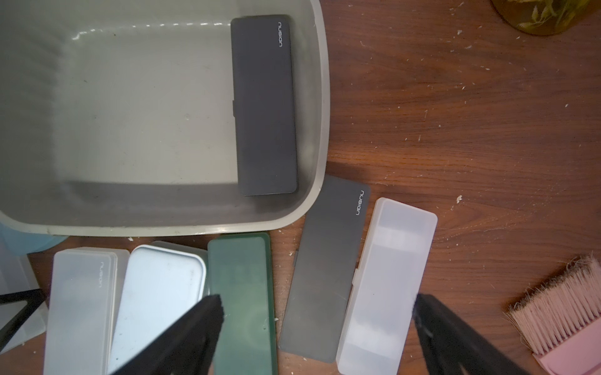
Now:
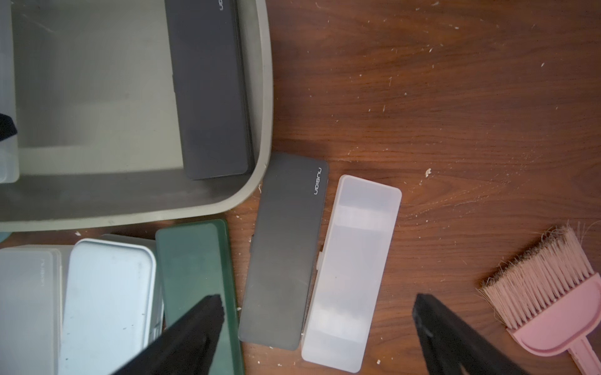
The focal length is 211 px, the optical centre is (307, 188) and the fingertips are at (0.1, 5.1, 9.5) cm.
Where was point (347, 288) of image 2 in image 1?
[382, 305]
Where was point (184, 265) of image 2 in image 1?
[232, 275]
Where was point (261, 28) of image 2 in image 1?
[322, 62]
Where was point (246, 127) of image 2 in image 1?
[294, 150]
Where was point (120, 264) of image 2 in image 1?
[174, 271]
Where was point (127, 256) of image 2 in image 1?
[181, 263]
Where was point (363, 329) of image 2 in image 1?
[397, 346]
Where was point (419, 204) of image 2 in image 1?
[450, 228]
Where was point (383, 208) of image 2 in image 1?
[418, 231]
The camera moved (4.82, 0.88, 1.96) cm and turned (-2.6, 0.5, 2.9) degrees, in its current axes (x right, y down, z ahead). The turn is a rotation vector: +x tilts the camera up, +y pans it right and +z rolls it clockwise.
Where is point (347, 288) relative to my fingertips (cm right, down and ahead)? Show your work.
Match in image 1: (382, 305)
Lens distortion: small
With the camera's turn undone = (382, 305) rotated by (2.6, -0.5, -2.9) degrees = (384, 289)
Shift in x = 384 - 347 = 37 px
Pixels from centre = 384 - 307 = 77 px
Depth = (focal length × move right - pixels from centre × move ahead) / shift = (211 × 4.82 - 77 × 1.96) / 37 = (1017.02 - 150.92) / 37 = 866.1 / 37 = 23.4 cm
Right of the camera ≈ 4.4 cm
Down from the camera ≈ 10.5 cm
From the fingertips = (right, down, depth) - fingertips = (4.4, 10.5, 23.4) - (0.1, 5.1, 9.5) = (4.3, 5.4, 13.9) cm
Between the fingers? no
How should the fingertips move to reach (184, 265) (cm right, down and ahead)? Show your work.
Match in image 1: (232, 275)
Lens distortion: small
With the camera's turn undone = (232, 275) rotated by (2.6, -0.5, -2.9) degrees = (235, 268)
Shift in x = 235 - 184 = 51 px
Pixels from centre = 235 - 307 = -72 px
Depth = (focal length × move right - pixels from centre × move ahead) / shift = (211 × 4.82 - (-72) × 1.96) / 51 = (1017.02 - (-141.12)) / 51 = 1158.14 / 51 = 22.7 cm
Right of the camera ≈ -13.4 cm
Down from the camera ≈ 7.8 cm
From the fingertips = (right, down, depth) - fingertips = (-13.4, 7.8, 22.7) - (0.1, 5.1, 9.5) = (-13.5, 2.7, 13.2) cm
Between the fingers? no
